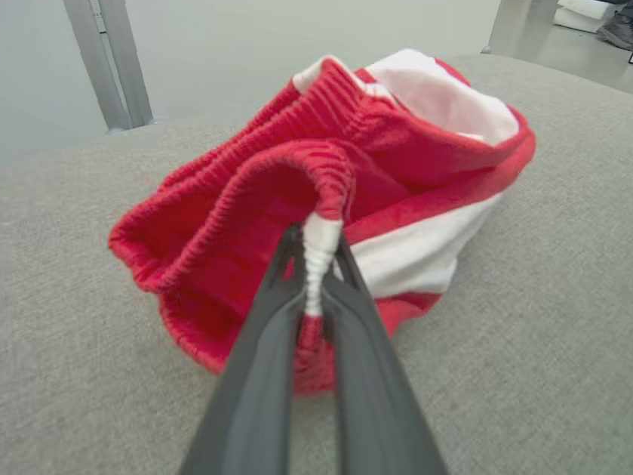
Could you estimate how far the spot at pixel x=192, y=43 is from the camera?
59.3 centimetres from the camera.

Is the spot at pixel x=138, y=53 at a shallower depth than the spot at pixel x=547, y=294?
no

how far away is the spot at pixel x=17, y=300 from the camera in this shot
Estimated at 18.4 centimetres.

Depth ordering question: the spot at pixel x=568, y=197 in front of the spot at pixel x=500, y=329 relative to the camera?
no

How far into the scene is the spot at pixel x=573, y=314, counting from the camera?
It's roughly 20.7 centimetres from the lens.

How far is the spot at pixel x=547, y=294 from the spot at pixel x=500, y=329?
It's about 4.4 centimetres.

how far is the spot at pixel x=573, y=314 from the spot at pixel x=138, y=53 in real life
64.6 centimetres or so.

